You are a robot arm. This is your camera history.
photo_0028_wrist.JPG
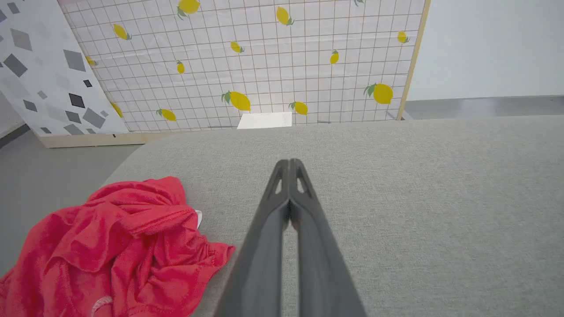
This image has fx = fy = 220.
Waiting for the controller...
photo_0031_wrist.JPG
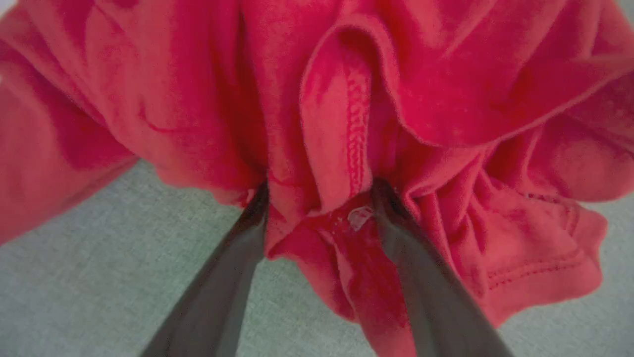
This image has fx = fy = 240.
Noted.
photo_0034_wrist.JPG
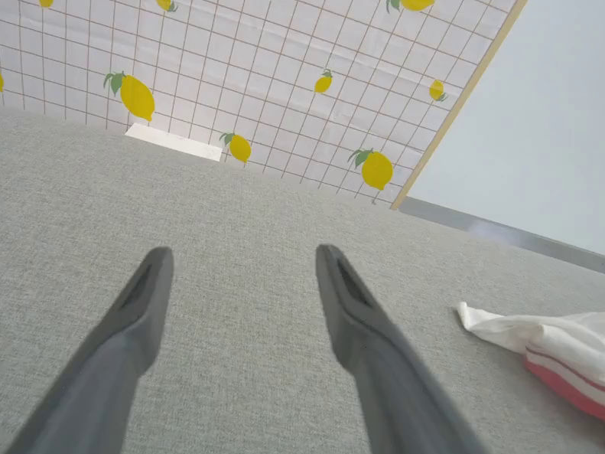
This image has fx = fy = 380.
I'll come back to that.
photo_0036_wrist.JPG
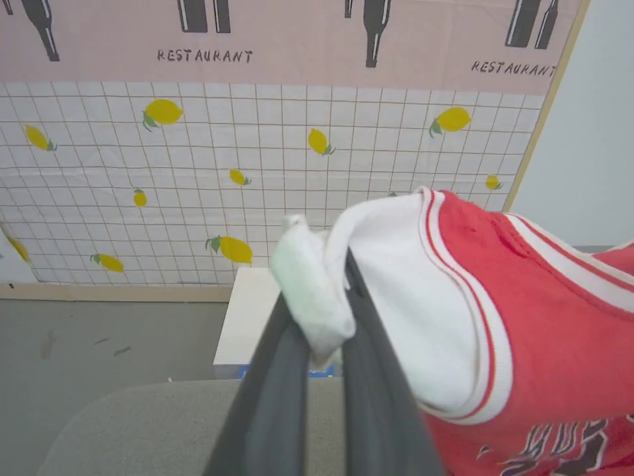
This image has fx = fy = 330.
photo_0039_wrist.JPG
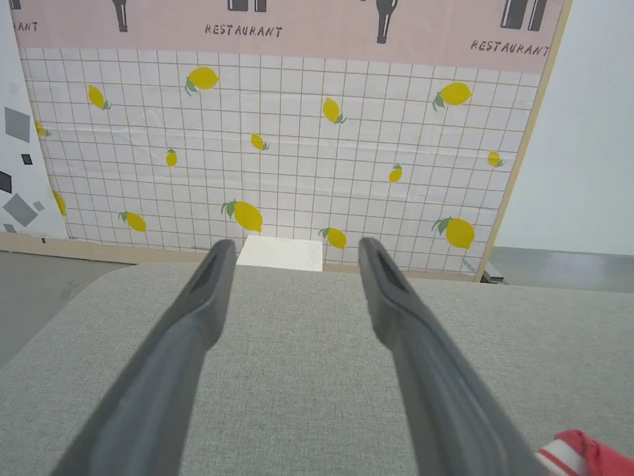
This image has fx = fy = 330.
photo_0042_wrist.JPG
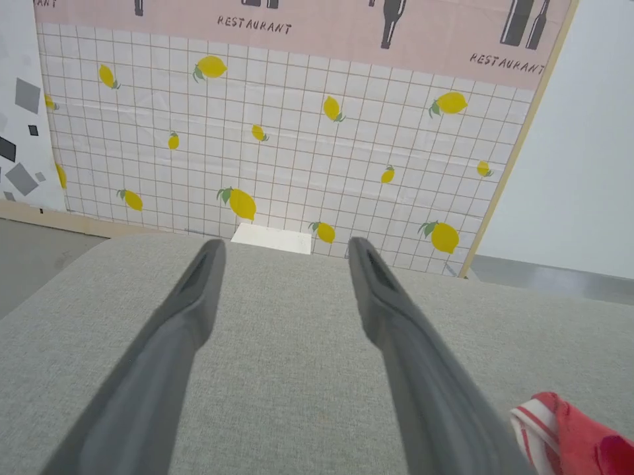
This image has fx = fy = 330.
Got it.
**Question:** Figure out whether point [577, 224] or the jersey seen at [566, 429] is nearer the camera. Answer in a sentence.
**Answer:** The jersey seen at [566, 429] is in front.

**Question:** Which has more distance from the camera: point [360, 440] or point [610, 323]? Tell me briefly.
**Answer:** Point [610, 323].

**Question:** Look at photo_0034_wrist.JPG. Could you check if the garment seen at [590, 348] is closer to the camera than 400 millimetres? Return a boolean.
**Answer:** True

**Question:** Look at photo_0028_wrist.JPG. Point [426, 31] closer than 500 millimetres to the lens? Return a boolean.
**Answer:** False

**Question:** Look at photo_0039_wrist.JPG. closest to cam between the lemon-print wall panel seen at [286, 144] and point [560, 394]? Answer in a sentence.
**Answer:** That would be point [560, 394].

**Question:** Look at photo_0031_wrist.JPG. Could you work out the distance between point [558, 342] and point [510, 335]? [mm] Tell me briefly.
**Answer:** About 38 millimetres.

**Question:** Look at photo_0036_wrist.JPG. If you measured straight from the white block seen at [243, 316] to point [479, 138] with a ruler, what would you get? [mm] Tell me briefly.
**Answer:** Best guess: 666 millimetres.

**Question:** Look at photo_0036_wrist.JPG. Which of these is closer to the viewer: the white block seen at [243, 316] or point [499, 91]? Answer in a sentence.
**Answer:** Pretty sure it's point [499, 91].

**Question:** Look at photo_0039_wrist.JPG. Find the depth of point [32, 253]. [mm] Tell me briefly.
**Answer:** 979 millimetres or so.

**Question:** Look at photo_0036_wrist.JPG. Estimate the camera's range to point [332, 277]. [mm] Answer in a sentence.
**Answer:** Its depth is about 82 millimetres.

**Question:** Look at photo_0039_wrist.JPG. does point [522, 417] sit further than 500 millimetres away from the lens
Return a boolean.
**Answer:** False

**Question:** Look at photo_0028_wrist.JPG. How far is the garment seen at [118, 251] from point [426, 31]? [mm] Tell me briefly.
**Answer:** About 1194 millimetres, straight-line.

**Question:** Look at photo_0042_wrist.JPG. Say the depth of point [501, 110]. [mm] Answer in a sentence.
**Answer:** The depth is 824 millimetres.

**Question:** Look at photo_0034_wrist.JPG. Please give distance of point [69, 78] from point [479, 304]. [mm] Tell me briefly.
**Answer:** Approximately 883 millimetres.

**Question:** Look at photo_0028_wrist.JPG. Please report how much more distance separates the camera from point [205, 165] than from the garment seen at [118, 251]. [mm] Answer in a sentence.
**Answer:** Depth difference is 170 millimetres.

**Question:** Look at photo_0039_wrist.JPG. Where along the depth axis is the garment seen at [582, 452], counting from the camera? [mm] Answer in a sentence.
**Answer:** The camera is 210 millimetres from the garment seen at [582, 452].

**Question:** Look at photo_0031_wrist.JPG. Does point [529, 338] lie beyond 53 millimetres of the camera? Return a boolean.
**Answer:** True

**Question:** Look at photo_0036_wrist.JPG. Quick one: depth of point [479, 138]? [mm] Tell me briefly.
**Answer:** 698 millimetres from the camera.

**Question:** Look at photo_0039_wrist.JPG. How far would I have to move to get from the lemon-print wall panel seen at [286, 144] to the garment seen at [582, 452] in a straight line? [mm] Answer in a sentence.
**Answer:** It comes to 752 millimetres.

